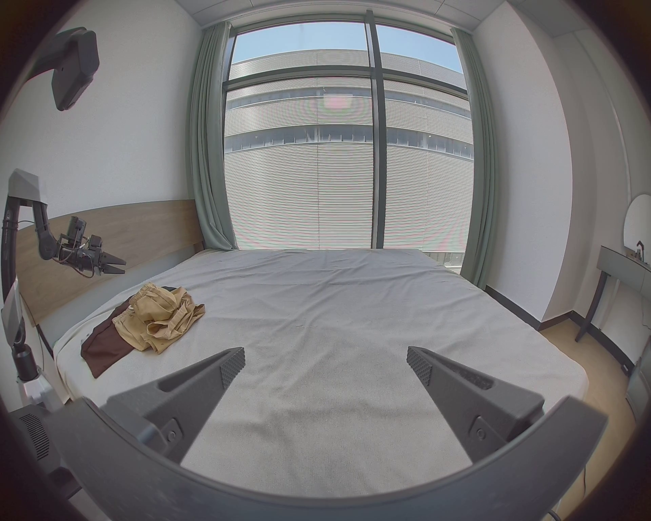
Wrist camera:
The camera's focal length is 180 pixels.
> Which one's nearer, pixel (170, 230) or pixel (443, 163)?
pixel (170, 230)
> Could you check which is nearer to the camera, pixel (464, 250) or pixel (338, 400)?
pixel (338, 400)
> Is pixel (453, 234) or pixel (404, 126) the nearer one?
pixel (404, 126)
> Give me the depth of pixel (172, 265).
around 42.5 in
